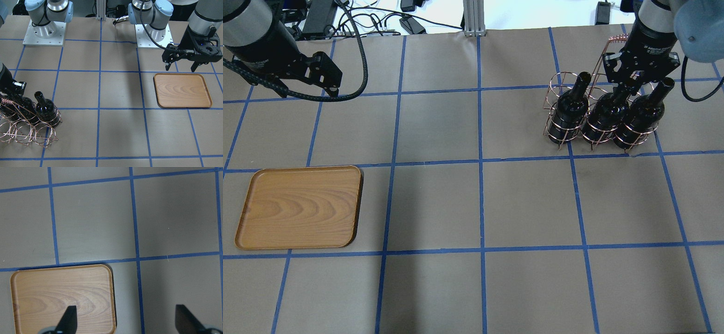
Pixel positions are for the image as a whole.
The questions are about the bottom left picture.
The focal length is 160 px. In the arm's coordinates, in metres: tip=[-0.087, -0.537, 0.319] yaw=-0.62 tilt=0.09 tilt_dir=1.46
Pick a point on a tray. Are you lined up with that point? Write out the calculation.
Tray: at (51, 299)
Where the gripper would land: (121, 267)
Offset right in the picture ≈ -0.215 m
Offset up in the picture ≈ -0.096 m
Picture right, in the arm's axes = (cos(yaw), sin(yaw)) = (cos(-0.62), sin(-0.62)) = (0.814, -0.581)
Picture up, in the arm's axes = (-sin(yaw), cos(yaw)) = (0.581, 0.814)
Move = offset right × picture right + offset up × picture up = -0.215 × (0.814, -0.581) + (-0.096) × (0.581, 0.814) = (-0.231, 0.047) m
New position = tip + move = (-0.087, -0.537) + (-0.231, 0.047) = (-0.318, -0.490) m
Distance to move = √((-0.231)² + 0.047²) = 0.236 m
Lined up (within 0.02 m)? 0.236 ≥ 0.02, so no
